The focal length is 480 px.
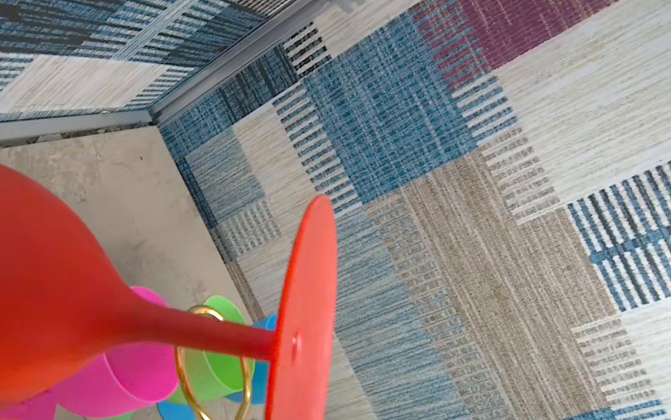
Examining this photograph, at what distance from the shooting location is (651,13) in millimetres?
658

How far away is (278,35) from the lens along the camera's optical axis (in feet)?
2.495

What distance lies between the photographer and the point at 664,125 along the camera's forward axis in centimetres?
68.2

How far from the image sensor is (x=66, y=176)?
560 mm

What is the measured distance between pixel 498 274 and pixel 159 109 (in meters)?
0.610

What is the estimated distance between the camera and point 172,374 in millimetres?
378

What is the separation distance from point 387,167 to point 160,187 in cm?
35.7

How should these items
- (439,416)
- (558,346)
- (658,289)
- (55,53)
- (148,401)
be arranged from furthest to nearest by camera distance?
(439,416), (558,346), (658,289), (55,53), (148,401)

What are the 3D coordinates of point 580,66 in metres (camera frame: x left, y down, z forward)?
(-0.318, -0.182, 0.687)

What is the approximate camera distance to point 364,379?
869mm

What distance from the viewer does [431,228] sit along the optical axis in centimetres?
78.3

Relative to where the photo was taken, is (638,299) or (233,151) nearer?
(638,299)

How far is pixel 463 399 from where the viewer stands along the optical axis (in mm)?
832

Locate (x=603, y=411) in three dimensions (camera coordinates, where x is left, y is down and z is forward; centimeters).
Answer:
(-38.2, 27.2, 78.6)

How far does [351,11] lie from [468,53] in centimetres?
18.0

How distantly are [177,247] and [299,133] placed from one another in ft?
0.862

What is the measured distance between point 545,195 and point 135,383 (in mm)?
596

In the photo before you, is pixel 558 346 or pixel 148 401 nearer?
pixel 148 401

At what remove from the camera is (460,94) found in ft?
2.393

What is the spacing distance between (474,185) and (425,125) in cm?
10.9

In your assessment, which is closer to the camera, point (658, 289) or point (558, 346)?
point (658, 289)

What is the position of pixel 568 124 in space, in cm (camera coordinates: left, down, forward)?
(-30.9, -11.2, 70.6)

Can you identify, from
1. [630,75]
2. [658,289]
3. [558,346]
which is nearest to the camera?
[630,75]
